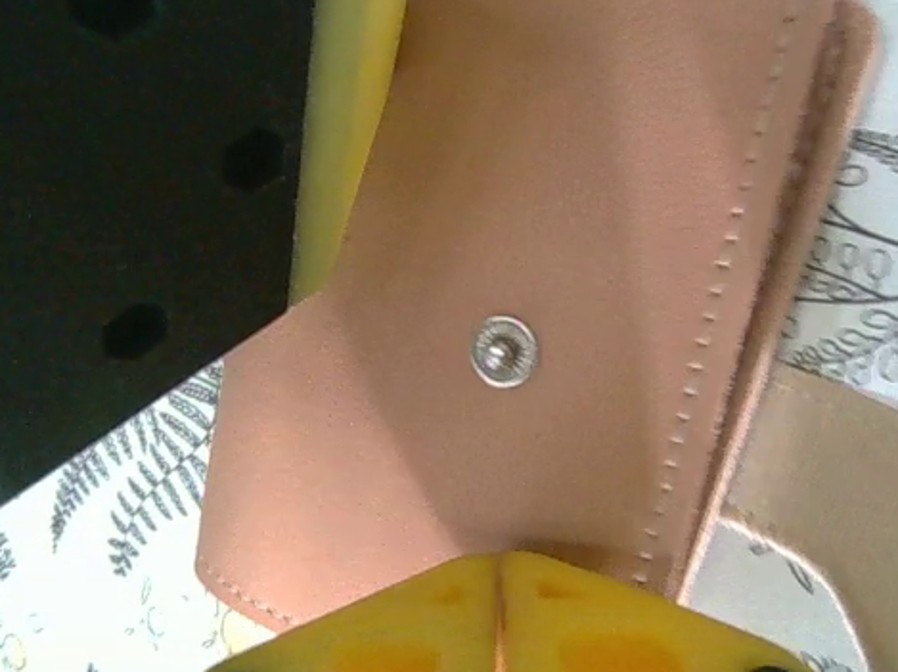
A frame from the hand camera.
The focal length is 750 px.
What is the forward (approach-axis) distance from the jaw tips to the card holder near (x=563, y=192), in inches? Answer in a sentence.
Ignoring sideways offset, the card holder near (x=563, y=192) is ahead of the fingertips along the approach axis by 0.6 inches.
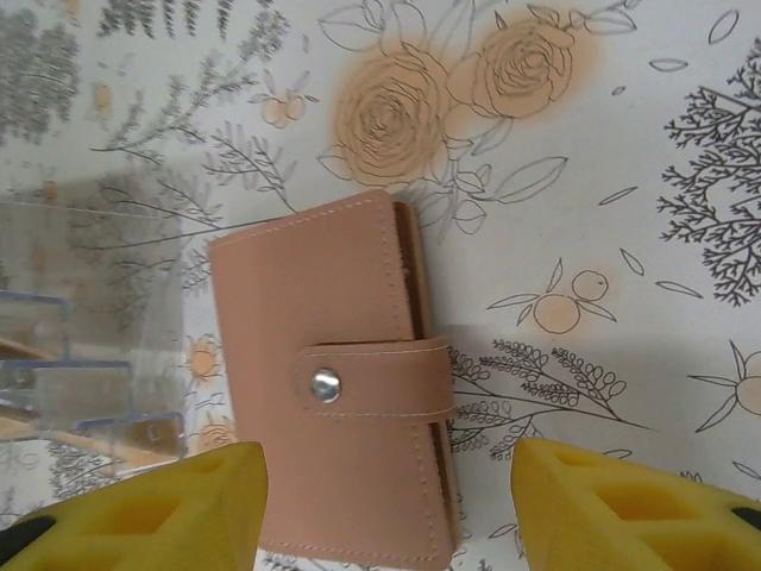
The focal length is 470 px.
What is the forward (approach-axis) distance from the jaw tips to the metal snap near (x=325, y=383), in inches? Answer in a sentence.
Ignoring sideways offset, the metal snap near (x=325, y=383) is ahead of the fingertips along the approach axis by 1.5 inches.
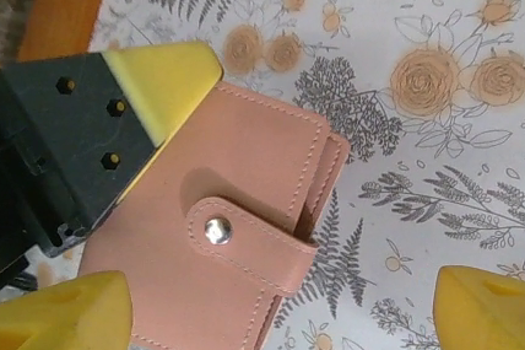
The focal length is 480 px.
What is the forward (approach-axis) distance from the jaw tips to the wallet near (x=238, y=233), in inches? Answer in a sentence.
Ignoring sideways offset, the wallet near (x=238, y=233) is ahead of the fingertips along the approach axis by 2.7 inches.
